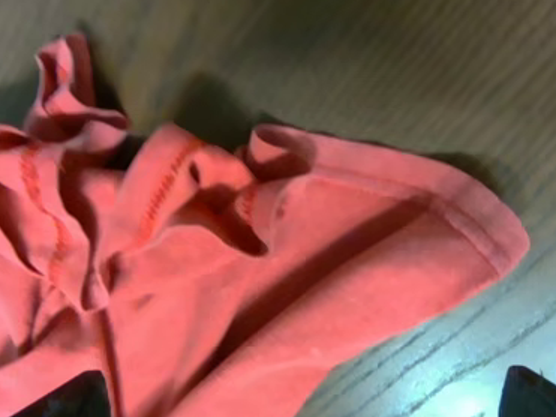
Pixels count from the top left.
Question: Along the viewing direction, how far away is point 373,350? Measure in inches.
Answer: 8.1 inches

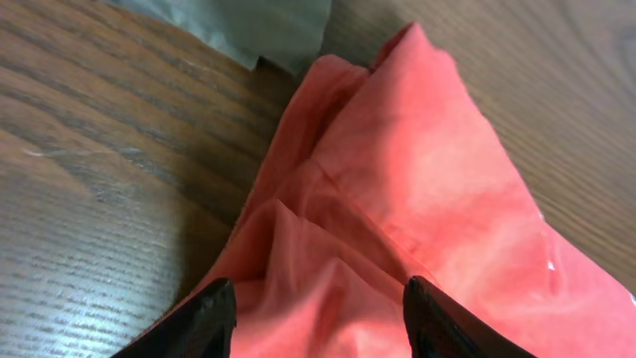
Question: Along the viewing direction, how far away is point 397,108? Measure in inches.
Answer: 6.7 inches

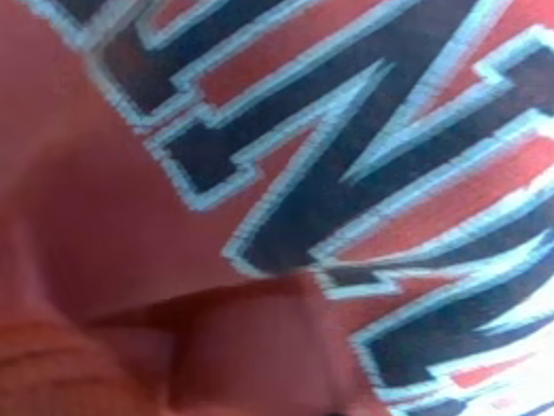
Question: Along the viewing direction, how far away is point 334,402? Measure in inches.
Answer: 3.8 inches

